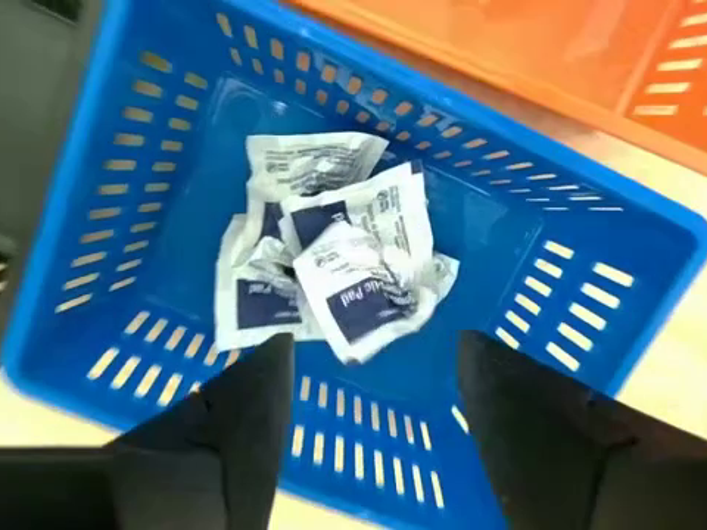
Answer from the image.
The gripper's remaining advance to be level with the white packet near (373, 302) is 36 mm.
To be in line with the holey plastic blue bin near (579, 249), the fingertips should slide 69 mm to the right.
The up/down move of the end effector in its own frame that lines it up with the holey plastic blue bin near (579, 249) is 8 mm up.
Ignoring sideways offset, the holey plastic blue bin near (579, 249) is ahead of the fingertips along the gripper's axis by 48 mm.
